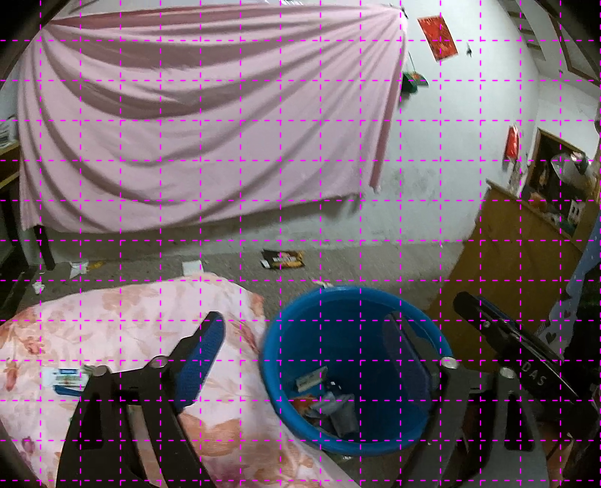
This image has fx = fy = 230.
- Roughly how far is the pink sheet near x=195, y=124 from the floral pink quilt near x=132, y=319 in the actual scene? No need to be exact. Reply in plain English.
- roughly 31 in
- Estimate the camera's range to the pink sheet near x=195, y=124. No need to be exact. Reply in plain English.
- About 28 in.
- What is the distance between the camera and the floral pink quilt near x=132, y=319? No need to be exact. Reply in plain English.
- Depth: 7 in.
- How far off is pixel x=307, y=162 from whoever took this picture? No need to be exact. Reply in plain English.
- It's about 37 in away.
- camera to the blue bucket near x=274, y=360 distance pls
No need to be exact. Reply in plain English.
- About 10 in.
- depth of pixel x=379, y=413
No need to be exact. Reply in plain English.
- Estimated at 13 in.
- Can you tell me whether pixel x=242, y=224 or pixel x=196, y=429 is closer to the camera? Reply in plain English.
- Pixel x=196, y=429, I think.
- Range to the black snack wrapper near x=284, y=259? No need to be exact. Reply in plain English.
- Looks like 47 in.
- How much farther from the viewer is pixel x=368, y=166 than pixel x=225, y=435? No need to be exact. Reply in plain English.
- Close to 35 in.
